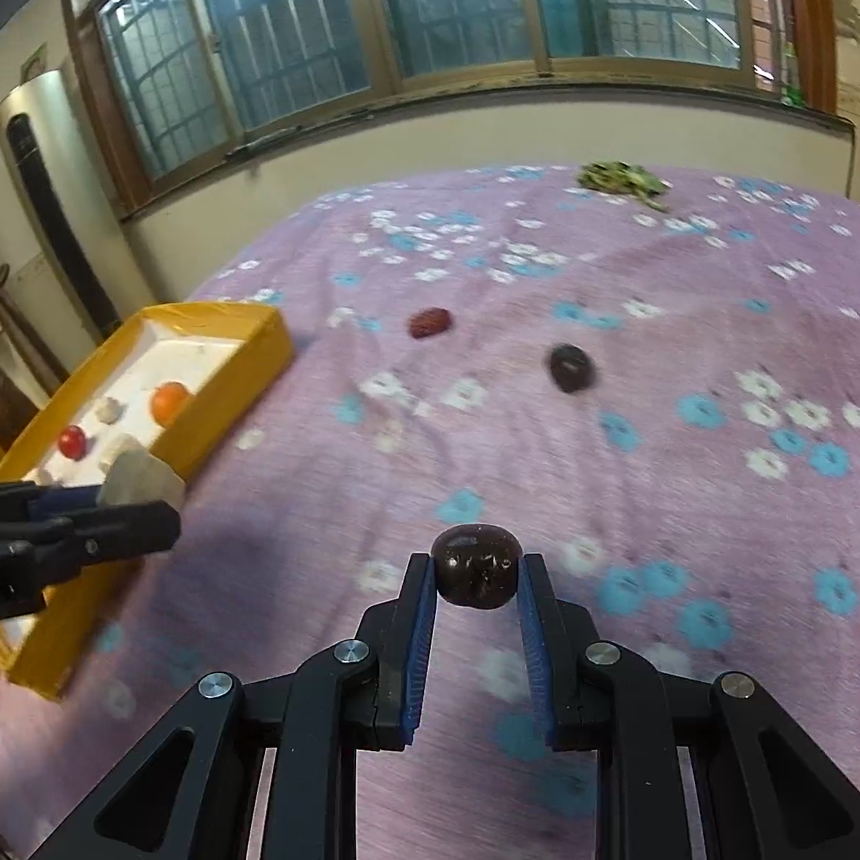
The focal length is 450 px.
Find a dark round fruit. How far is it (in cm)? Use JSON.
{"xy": [476, 558], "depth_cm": 11.7}
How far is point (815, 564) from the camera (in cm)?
14.4
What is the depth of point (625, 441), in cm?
20.5
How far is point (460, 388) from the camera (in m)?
0.25
